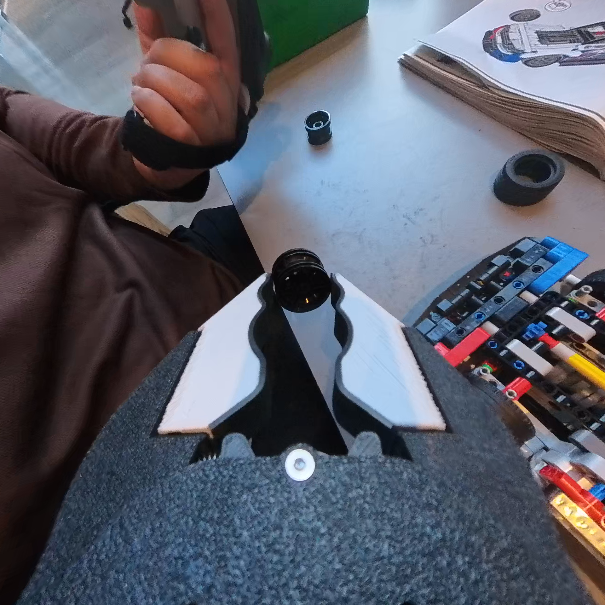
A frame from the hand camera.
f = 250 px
For this image, is the camera closer to the grey table at pixel 376,203 or not, when compared with the green bin at pixel 308,26? Write 1 for yes and 0 for no. 1
What is the distance between the camera and the brown sleeve at pixel 69,140? approx. 27.7 cm
Estimate depth: the lego car chassis at pixel 530,334. approx. 15.2 cm
From this vantage point, how far off is point 66,332? approx. 18.9 cm
What's the distance to point 344,46 from the camera position? approx. 35.6 cm
What's the z-distance of the open instruction book at pixel 523,68 from the camera? approx. 25.0 cm
Tell me the distance from the viewpoint to point 55,305. approx. 19.0 cm
How much more depth does point 303,132 have than point 75,308? approx. 12.1 cm
